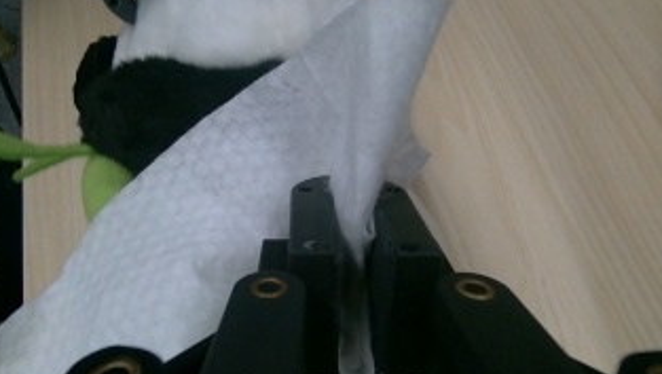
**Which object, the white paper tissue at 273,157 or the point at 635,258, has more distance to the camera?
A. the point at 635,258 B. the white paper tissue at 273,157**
A

